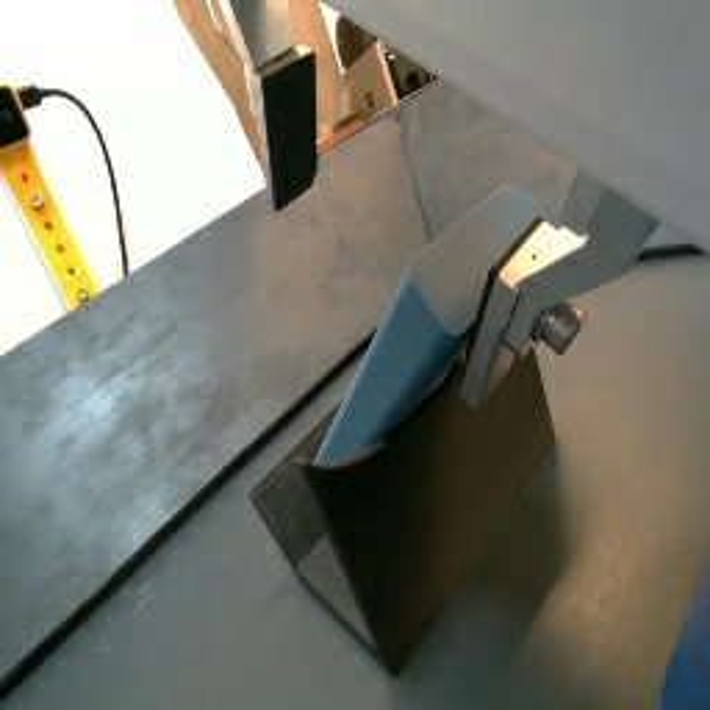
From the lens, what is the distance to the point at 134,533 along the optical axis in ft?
1.066

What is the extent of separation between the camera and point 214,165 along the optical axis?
1.853 feet

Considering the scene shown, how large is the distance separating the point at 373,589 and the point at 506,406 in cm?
8.5

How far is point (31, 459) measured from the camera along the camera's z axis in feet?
1.123

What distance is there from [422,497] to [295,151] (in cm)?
13.2

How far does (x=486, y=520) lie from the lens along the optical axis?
18.8 centimetres

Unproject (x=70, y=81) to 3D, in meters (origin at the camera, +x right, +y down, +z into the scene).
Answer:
(-0.315, -0.237, 0.490)

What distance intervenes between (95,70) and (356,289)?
365mm

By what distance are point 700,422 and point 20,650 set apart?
0.399 meters

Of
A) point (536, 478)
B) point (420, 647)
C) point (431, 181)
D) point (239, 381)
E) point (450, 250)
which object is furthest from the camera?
point (431, 181)

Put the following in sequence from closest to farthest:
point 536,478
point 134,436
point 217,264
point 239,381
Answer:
1. point 536,478
2. point 134,436
3. point 239,381
4. point 217,264

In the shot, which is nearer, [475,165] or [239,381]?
[239,381]

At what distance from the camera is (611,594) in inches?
5.76

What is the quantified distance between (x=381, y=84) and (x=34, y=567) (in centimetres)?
270.3

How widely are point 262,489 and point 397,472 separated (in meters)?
0.104

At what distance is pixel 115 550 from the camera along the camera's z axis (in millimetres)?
318

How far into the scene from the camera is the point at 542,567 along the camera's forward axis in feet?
0.547

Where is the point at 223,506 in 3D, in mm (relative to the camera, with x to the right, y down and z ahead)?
(-94, 84, 329)

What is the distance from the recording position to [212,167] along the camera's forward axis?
1.849 feet

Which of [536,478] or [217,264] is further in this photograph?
[217,264]

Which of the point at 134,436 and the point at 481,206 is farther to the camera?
the point at 134,436

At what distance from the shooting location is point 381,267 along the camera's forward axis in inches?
18.52

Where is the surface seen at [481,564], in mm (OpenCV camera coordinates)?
(56, 65, 181)
